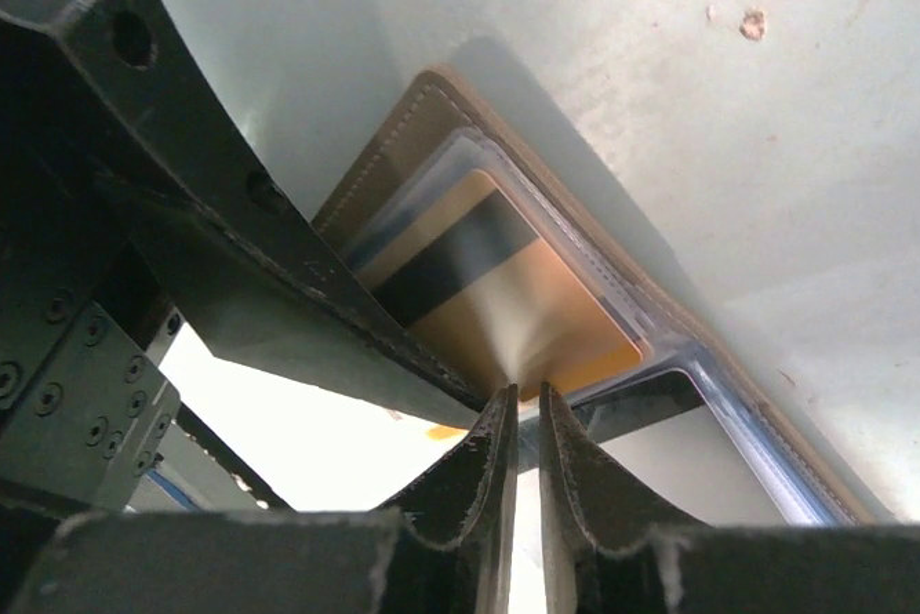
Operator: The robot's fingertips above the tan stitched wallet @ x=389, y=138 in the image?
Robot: no
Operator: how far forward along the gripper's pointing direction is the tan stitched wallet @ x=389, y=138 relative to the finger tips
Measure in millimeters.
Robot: 25 millimeters
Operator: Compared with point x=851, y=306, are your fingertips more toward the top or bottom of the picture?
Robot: bottom
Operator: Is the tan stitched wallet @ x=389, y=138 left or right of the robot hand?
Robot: left
